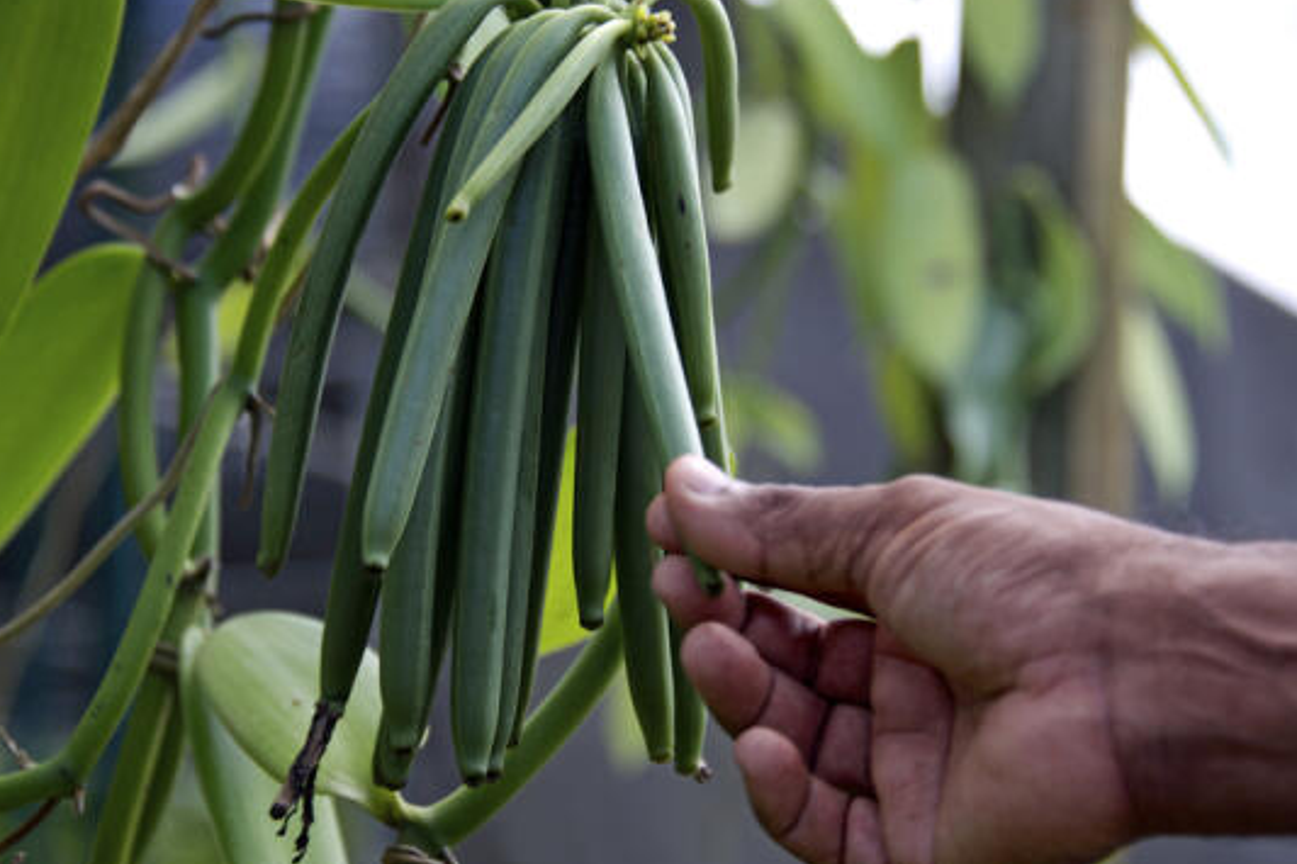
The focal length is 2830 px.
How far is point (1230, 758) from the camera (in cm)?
62.7
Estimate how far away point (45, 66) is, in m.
0.76
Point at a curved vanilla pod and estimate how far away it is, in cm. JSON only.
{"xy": [427, 222], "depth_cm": 62.1}
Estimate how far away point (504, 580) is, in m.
0.59
